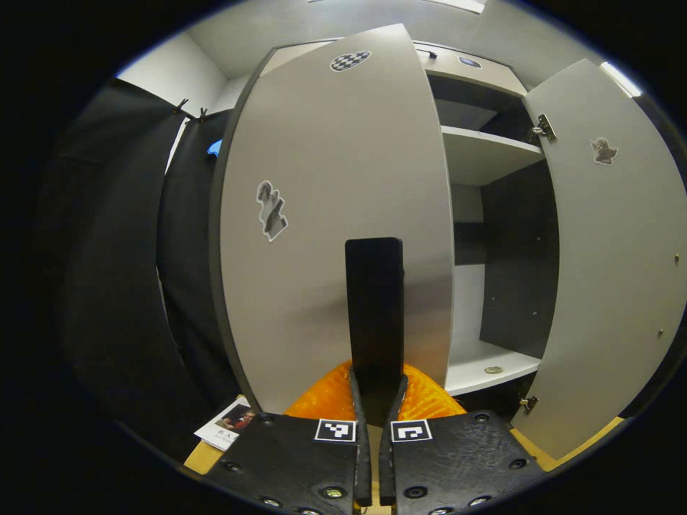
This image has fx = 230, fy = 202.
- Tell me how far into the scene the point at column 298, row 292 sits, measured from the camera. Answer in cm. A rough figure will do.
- Roughly 21 cm.
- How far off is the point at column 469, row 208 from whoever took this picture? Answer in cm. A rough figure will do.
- Roughly 44 cm from the viewpoint.
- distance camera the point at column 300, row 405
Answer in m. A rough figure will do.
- It's 0.09 m away.
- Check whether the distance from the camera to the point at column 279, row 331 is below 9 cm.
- no
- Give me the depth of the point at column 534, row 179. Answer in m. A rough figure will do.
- Its depth is about 0.26 m.
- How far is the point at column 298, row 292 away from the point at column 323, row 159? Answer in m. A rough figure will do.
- That's roughly 0.14 m.
